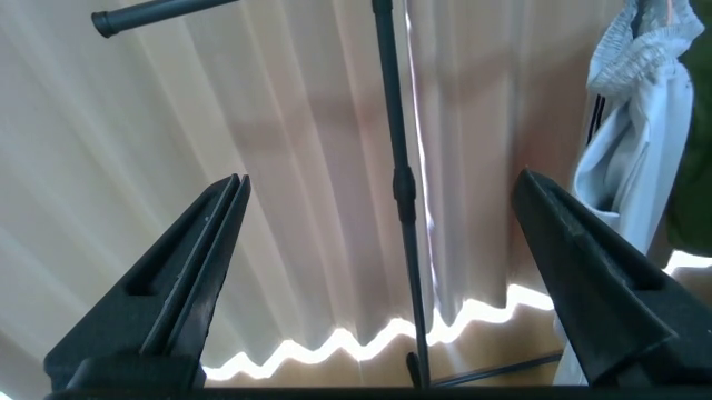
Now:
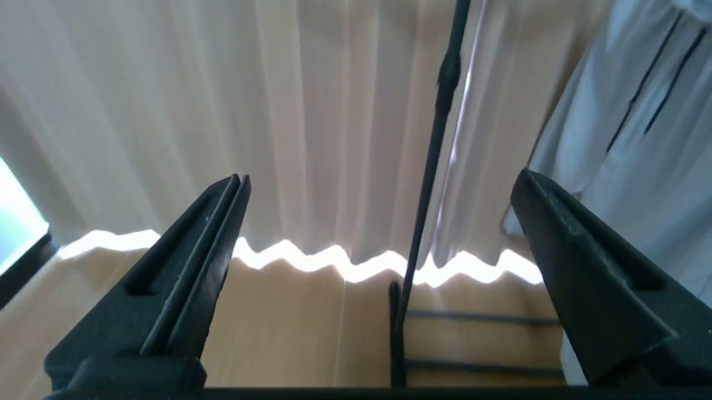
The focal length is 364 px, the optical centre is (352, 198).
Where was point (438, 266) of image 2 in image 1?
[448, 323]
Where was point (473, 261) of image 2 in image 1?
[481, 307]
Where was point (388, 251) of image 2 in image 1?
[393, 319]
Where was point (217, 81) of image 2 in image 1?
[169, 220]
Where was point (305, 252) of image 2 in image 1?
[310, 348]
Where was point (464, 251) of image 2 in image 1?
[470, 299]
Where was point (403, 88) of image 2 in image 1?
[360, 173]
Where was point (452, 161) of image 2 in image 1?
[429, 226]
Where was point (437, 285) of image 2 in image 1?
[452, 339]
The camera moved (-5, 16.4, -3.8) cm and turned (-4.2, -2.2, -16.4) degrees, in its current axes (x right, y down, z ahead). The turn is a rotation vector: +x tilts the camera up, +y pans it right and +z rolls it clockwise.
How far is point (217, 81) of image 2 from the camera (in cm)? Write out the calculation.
In image 1: (169, 220)
Lens distortion: small
Corrected for the turn = (169, 220) rotated by (4.2, 2.2, 16.4) degrees = (190, 144)
Shift in y = 144 - 81 = 63 px
Pixels from centre = 144 - 198 = -54 px
Depth = (focal length · move down - pixels from centre · move ahead) / shift = (364 · 16.4 - (-54) · (-3.8)) / 63 = (5969.6 - 205.2) / 63 = 5764.4 / 63 = 91.5 cm
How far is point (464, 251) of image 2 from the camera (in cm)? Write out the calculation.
In image 1: (470, 299)
Lens distortion: small
Corrected for the turn = (470, 299) rotated by (4.2, 2.2, 16.4) degrees = (453, 303)
Shift in y = 303 - 251 = 52 px
Pixels from centre = 303 - 198 = 105 px
Depth = (focal length · move down - pixels from centre · move ahead) / shift = (364 · 16.4 - 105 · (-3.8)) / 52 = (5969.6 - (-399)) / 52 = 6368.6 / 52 = 122.5 cm
